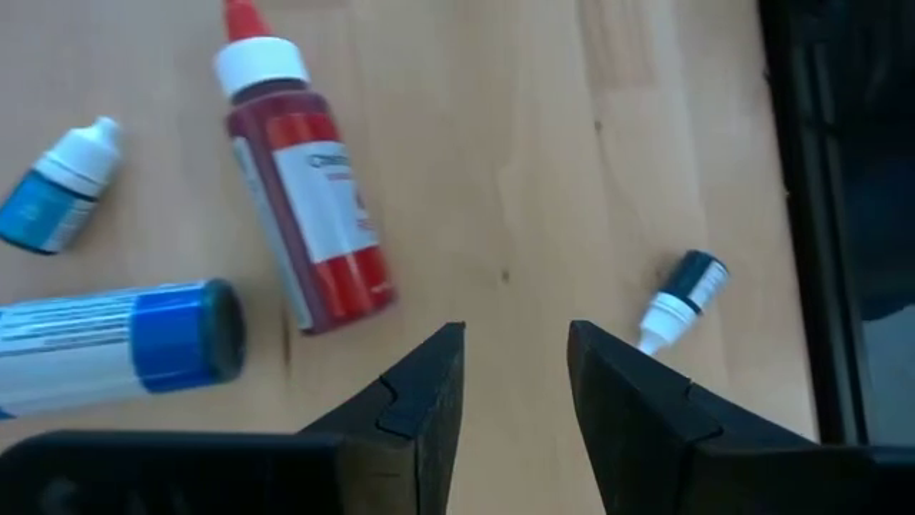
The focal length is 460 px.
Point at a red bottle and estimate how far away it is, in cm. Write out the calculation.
Position in the image: (300, 186)
Edges: (245, 176), (340, 142)
Size in the image = √((340 − 245)² + (176 − 142)²) = 101 px
Physical size ≈ 3.2 cm
Depth = focal length × physical size ÷ size in the image = 460 × 3.2 ÷ 101 = 14.6 cm
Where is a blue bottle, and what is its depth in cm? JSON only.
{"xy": [122, 341], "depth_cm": 13.1}
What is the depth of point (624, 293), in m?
0.199
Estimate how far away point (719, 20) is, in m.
0.212
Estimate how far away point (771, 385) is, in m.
0.213
